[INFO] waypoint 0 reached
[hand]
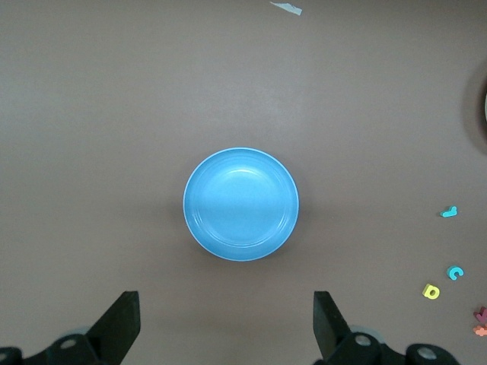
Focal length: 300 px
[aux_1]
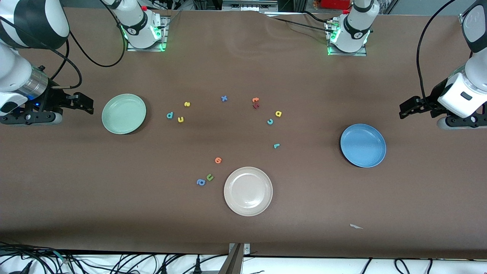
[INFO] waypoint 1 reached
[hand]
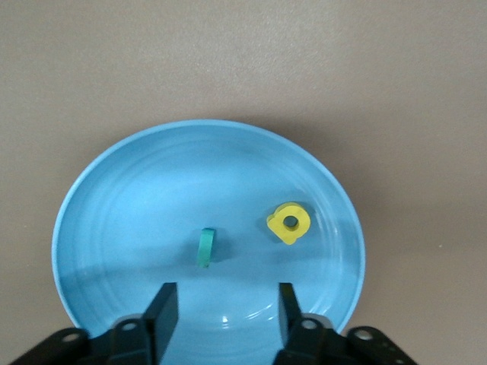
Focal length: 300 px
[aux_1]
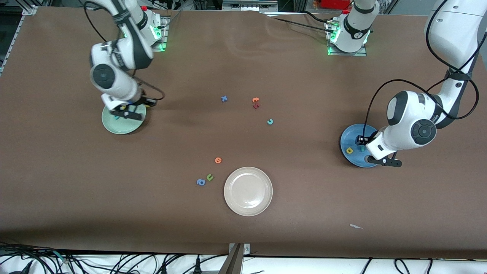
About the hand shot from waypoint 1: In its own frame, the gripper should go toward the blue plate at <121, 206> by 0.071 m to the left and 0.046 m up.
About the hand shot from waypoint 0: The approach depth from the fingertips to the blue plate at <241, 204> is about 0.359 m.
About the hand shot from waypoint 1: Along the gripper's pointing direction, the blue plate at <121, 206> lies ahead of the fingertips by 0.031 m.
